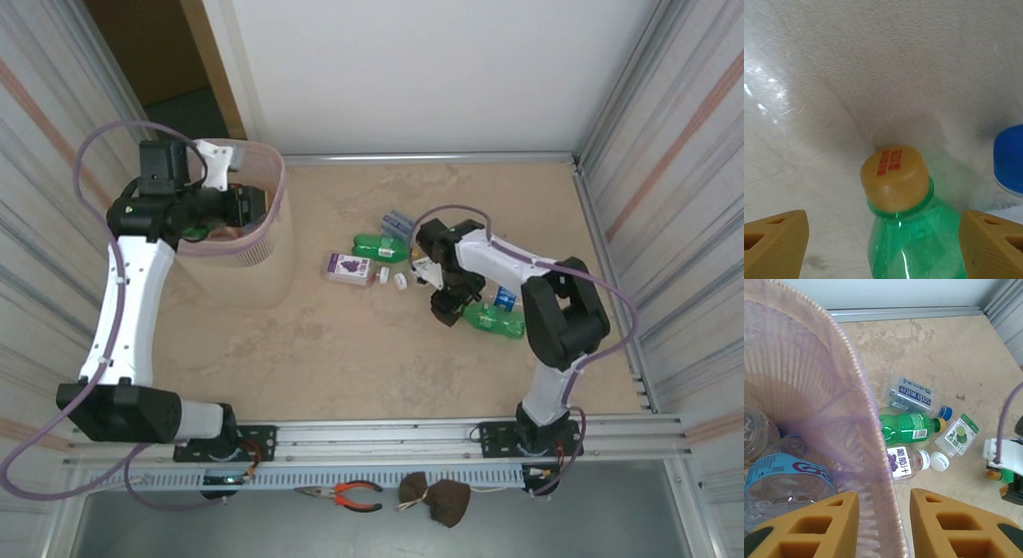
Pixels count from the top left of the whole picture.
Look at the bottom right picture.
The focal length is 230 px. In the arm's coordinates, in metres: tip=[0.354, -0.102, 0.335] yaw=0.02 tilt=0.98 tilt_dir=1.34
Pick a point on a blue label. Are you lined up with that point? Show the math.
Blue label: at (777, 465)
Going straight down, the gripper lands at: (812, 524)
Error right in the image ≈ -0.051 m
Error up in the image ≈ 0.033 m
Image right, in the arm's axes = (cos(yaw), sin(yaw)) = (cos(0.02), sin(0.02)) = (1.000, 0.020)
Image up, in the arm's axes = (-sin(yaw), cos(yaw)) = (-0.020, 1.000)
Move = error right · image right + error up · image up = -0.051 · (1.000, 0.020) + 0.033 · (-0.020, 1.000) = (-0.052, 0.032) m
New position = tip + move = (0.354, -0.102) + (-0.052, 0.032) = (0.302, -0.070) m
Length of the move = √((-0.052)² + 0.032²) = 0.061 m
Lined up (within 0.02 m)? 0.061 ≥ 0.02, so no
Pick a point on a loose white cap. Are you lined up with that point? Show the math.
Loose white cap: at (940, 461)
Going straight down, the gripper lands at: (812, 524)
Error right in the image ≈ 0.223 m
Error up in the image ≈ 0.114 m
Image right, in the arm's axes = (cos(yaw), sin(yaw)) = (cos(0.02), sin(0.02)) = (1.000, 0.020)
Image up, in the arm's axes = (-sin(yaw), cos(yaw)) = (-0.020, 1.000)
Move = error right · image right + error up · image up = 0.223 · (1.000, 0.020) + 0.114 · (-0.020, 1.000) = (0.221, 0.118) m
New position = tip + move = (0.354, -0.102) + (0.221, 0.118) = (0.575, 0.016) m
Length of the move = √(0.221² + 0.118²) = 0.251 m
Lined up (within 0.02 m)? 0.251 ≥ 0.02, so no
